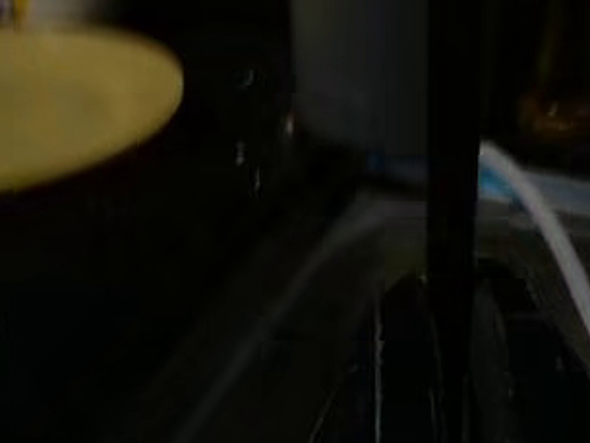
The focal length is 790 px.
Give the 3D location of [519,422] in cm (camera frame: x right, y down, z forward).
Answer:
(2.0, 1.8, 7.1)

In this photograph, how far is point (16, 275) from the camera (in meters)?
0.334

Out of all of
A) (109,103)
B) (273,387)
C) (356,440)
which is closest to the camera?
(356,440)

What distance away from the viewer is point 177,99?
0.436 meters

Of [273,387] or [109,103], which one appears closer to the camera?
[273,387]

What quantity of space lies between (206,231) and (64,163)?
0.078m

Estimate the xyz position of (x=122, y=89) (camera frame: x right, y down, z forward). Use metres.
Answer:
(-0.098, -0.077, 0.460)

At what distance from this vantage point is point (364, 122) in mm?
376

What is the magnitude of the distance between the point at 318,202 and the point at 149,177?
3.39 inches

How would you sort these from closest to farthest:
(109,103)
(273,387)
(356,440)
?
(356,440)
(273,387)
(109,103)

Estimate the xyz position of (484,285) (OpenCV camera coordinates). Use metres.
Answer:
(0.021, 0.007, 0.088)

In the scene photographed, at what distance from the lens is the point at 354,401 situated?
3.01 inches

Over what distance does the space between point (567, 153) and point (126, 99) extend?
0.805 feet

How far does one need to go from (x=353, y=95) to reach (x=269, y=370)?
13.7cm

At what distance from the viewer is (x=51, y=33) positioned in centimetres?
50.9

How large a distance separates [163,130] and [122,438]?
21.5 centimetres

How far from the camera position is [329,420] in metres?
0.076

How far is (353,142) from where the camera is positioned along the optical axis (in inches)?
15.12

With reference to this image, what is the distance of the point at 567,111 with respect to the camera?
1.281ft

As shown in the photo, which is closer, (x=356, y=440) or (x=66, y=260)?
(x=356, y=440)

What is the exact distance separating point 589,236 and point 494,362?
0.336 metres

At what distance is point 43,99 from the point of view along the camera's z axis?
0.462 meters
